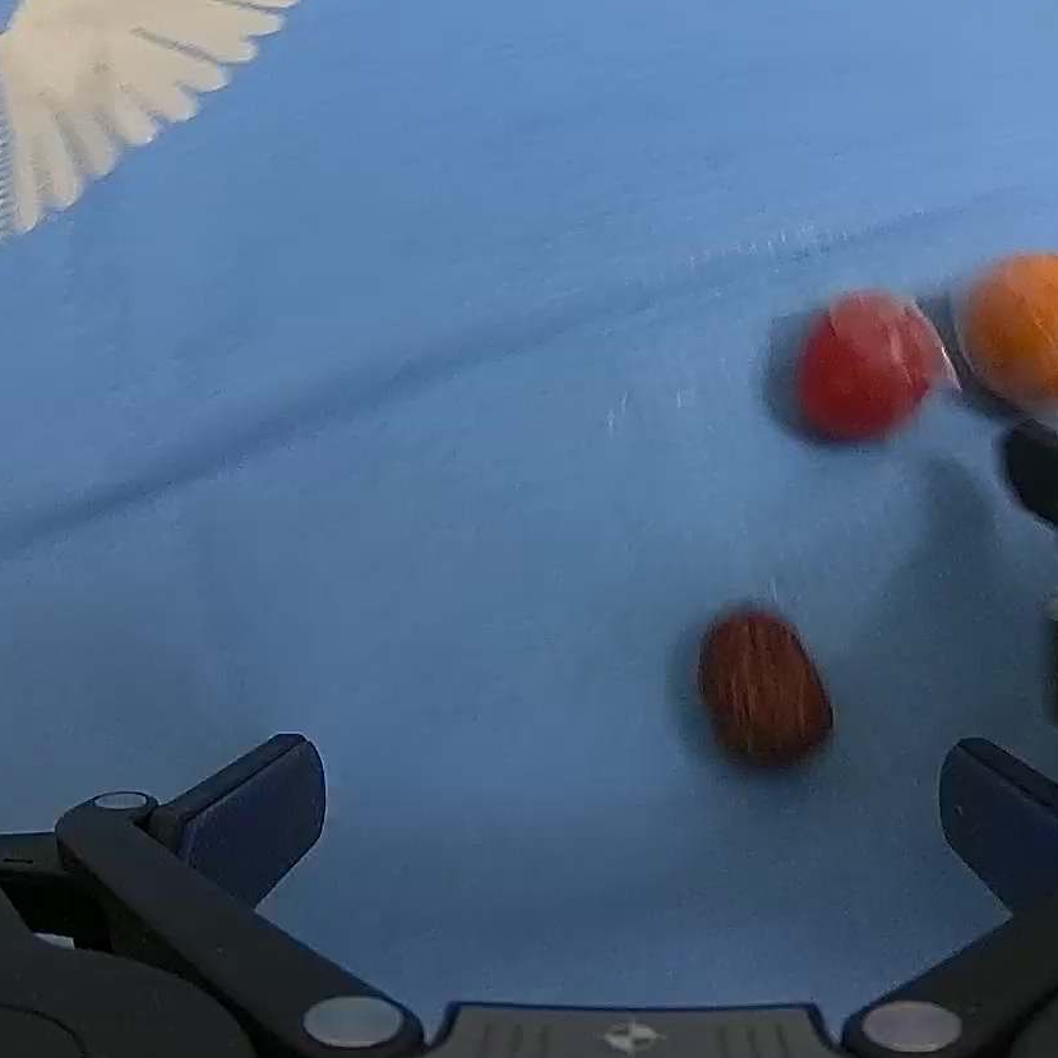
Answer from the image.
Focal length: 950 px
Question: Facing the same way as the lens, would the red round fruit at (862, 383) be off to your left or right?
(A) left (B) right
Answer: (B) right

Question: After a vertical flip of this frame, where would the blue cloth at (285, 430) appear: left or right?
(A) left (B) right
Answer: (A) left

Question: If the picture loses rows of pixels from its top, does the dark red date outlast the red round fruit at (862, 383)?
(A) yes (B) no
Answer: (A) yes

